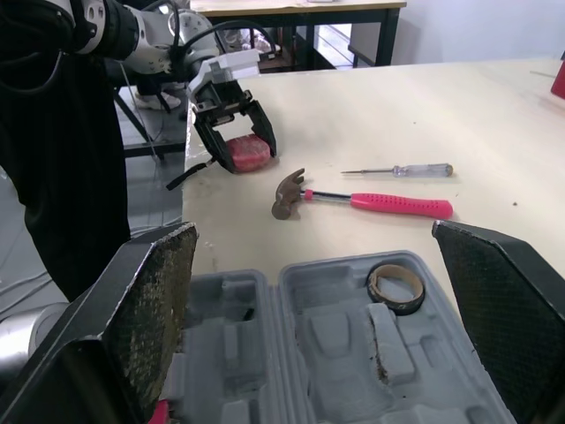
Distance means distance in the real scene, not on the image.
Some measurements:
spatial distance pixel (285, 397) to pixel (176, 72): 38.6 centimeters
front-most of pixel (285, 397), pixel (405, 347): Pixel (285, 397)
camera depth of pixel (176, 72): 43.0 centimeters
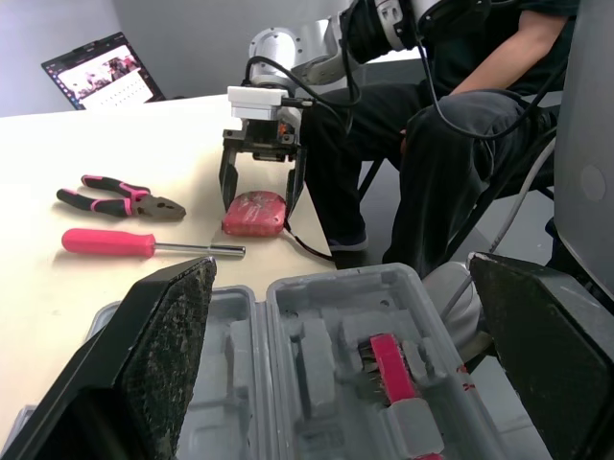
spatial distance pixel (236, 422) to pixel (565, 431): 19.6 centimeters
front-most of pixel (236, 422), pixel (398, 142): Pixel (236, 422)
camera depth of pixel (565, 431): 6.6 centimeters
